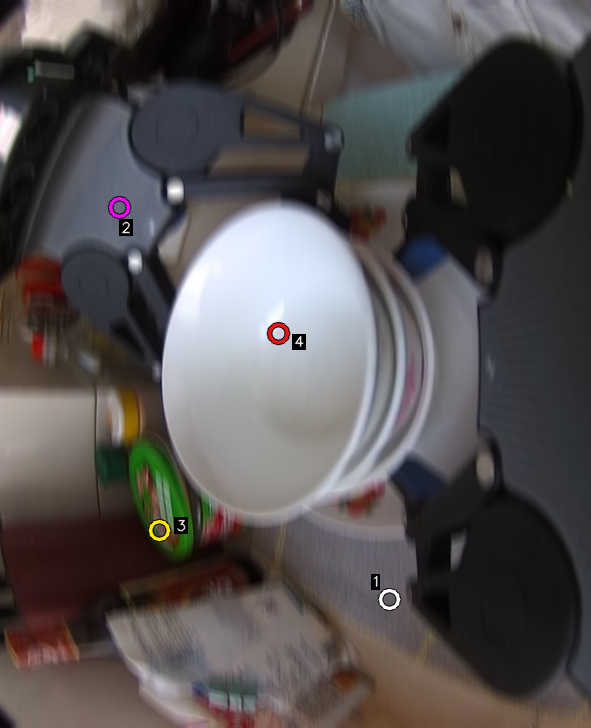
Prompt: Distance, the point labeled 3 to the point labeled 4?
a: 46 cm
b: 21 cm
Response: b

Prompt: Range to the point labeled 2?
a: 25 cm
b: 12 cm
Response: b

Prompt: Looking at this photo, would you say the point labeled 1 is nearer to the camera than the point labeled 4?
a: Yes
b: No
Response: b

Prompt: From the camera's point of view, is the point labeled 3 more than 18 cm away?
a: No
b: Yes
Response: b

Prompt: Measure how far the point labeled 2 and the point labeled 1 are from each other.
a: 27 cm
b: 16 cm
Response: a

